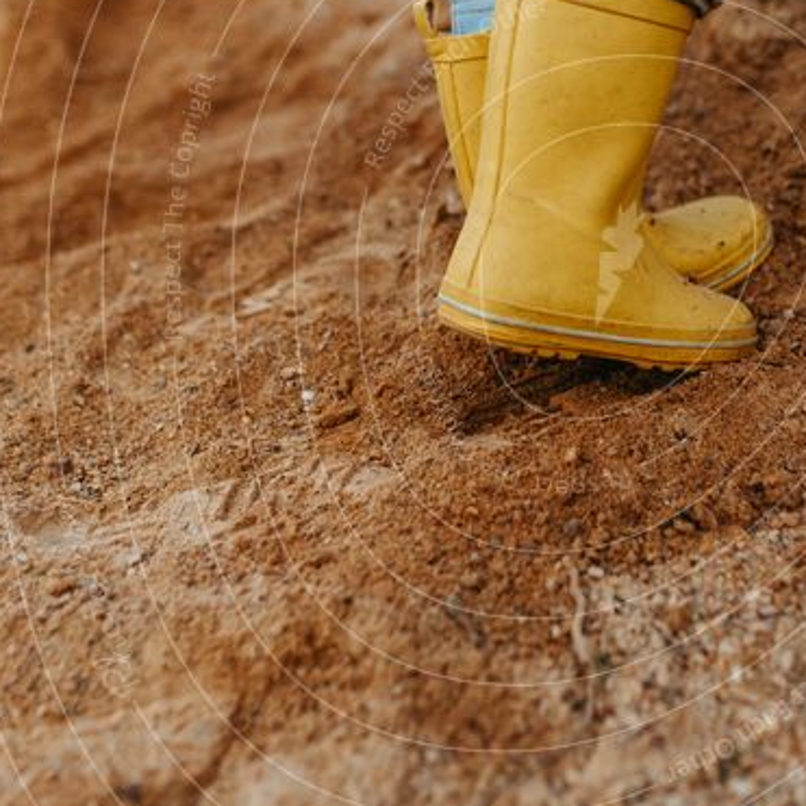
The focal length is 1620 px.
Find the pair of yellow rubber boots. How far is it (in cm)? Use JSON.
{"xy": [583, 181], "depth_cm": 84.4}
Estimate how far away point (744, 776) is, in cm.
65.3
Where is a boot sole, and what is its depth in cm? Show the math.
Position in the image: (589, 342)
Edges: (437, 318), (752, 353)
Apparent size = √((752 − 437)² + (353 − 318)²) = 317 px
Actual size ≈ 16.8 cm
Distance = focal length × actual size / apparent size = 1620 × 16.8 / 317 = 85.9 cm
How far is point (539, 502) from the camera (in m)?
0.786
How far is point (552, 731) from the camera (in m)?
0.675
